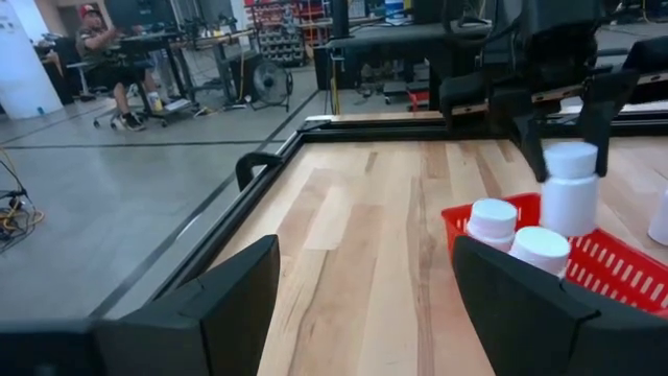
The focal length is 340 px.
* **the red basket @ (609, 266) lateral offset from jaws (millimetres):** 210 to the right
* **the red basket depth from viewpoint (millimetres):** 272
